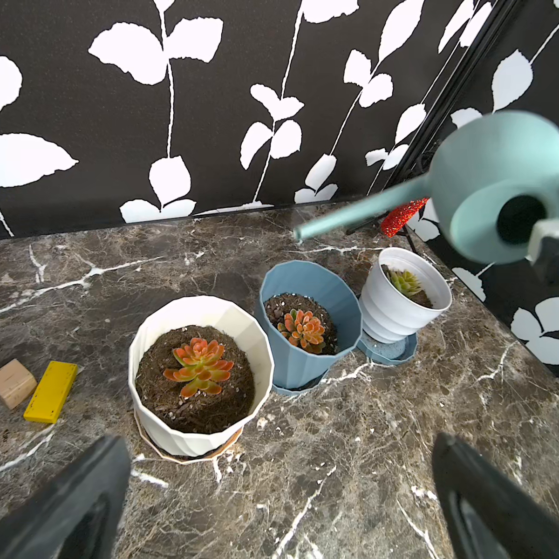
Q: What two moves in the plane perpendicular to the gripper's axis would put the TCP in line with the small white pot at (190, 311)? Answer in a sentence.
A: In gripper coordinates, pointing the fingers straight at the small white pot at (190, 311) calls for a shift of 3.9 inches left and 4.2 inches down.
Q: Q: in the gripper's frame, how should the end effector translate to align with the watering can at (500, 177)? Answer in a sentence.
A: Centering the claw on the watering can means moving it 8.1 inches right and 1.1 inches up.
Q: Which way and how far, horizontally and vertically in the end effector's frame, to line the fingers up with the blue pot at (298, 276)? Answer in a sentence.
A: The in-plane displacement from the gripper axis to the blue pot at (298, 276) amounts to 1.0 inches right and 4.7 inches down.
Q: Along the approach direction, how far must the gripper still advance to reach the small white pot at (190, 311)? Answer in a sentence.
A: Counting only the direction the gripper points, the small white pot at (190, 311) is ahead of the jaw tips by 9.0 inches.
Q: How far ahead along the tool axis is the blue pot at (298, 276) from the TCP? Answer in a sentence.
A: In the gripper's forward direction, the gap from the tips to the blue pot at (298, 276) measures 13.0 inches.
